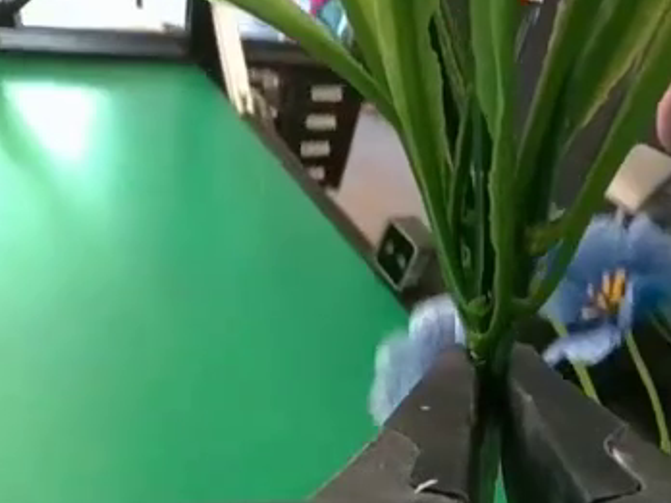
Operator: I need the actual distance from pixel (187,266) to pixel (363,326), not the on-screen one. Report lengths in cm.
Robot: 13.5 cm.
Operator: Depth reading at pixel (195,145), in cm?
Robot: 62.4 cm.
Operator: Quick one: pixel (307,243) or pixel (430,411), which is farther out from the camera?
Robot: Pixel (307,243).
